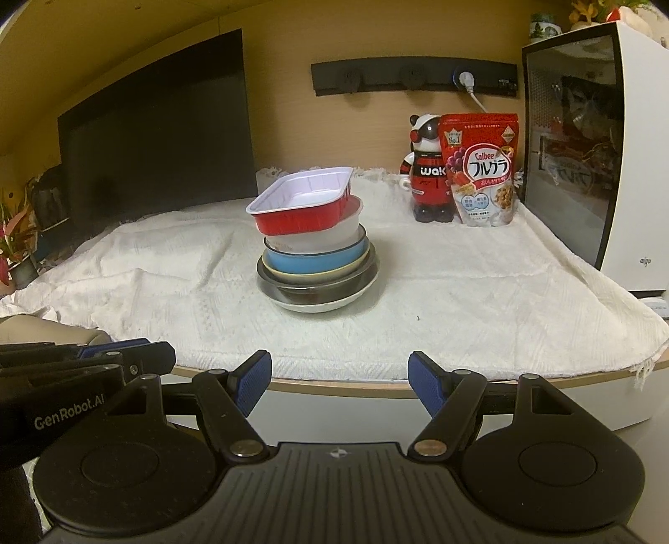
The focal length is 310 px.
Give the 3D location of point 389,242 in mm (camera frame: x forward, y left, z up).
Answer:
(625, -104, 88)

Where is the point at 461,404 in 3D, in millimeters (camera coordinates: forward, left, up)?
(75, -33, -31)

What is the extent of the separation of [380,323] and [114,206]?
837 mm

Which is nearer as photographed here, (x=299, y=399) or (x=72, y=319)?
(x=299, y=399)

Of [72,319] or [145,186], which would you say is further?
[145,186]

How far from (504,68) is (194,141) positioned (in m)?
0.769

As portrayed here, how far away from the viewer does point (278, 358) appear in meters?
0.398

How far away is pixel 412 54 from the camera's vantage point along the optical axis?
1.856 ft

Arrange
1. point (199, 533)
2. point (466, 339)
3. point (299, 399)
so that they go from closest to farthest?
point (199, 533) < point (299, 399) < point (466, 339)

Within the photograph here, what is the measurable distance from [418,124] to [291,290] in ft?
1.499

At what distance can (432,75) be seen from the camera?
580mm

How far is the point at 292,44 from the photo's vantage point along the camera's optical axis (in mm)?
585

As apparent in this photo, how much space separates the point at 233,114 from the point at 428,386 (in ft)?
2.290

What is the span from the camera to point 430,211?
2.259 feet

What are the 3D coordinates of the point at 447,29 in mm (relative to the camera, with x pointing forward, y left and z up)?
(510, -255, 601)

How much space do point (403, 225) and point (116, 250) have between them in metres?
0.732

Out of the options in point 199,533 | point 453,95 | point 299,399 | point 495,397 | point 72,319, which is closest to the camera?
point 199,533

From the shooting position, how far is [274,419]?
32.5 cm

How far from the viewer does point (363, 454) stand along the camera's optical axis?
5.5 cm

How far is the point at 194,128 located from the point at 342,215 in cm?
51.7

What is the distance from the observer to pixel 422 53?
22.06 inches

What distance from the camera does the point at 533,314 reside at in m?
0.396

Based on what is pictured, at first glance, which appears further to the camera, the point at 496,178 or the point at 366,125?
the point at 366,125
